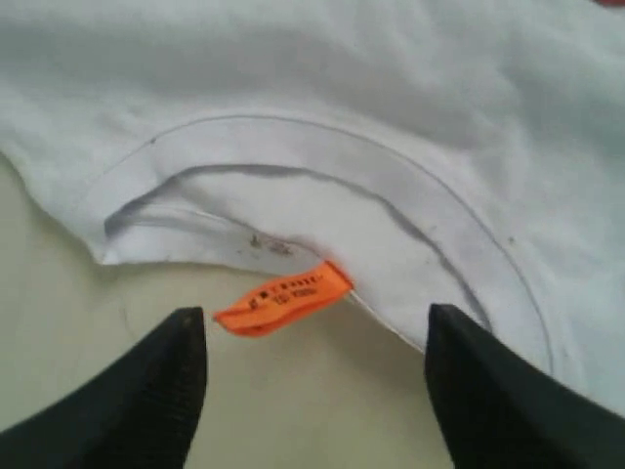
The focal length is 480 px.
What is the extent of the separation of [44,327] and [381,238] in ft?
0.577

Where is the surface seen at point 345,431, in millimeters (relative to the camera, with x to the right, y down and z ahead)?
(16, 99, 220)

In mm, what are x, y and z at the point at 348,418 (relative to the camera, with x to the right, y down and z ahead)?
(17, 93, 218)

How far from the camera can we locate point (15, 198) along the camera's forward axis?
0.227 m

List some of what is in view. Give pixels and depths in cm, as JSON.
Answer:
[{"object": "collar", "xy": [294, 157], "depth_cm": 19.1}]

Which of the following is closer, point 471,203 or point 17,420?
point 471,203

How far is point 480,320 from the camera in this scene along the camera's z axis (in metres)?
0.186

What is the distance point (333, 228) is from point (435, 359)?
0.290 feet

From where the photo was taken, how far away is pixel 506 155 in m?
0.174

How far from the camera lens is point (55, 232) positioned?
22.7 cm

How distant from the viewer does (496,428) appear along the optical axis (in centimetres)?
8.0

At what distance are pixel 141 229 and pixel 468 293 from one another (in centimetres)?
14.2

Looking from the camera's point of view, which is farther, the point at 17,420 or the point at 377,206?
the point at 17,420

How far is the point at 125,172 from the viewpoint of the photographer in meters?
0.210

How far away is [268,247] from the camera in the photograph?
7.96 inches

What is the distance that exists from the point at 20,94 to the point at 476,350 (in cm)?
21.2

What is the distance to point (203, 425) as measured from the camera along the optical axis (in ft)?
0.777
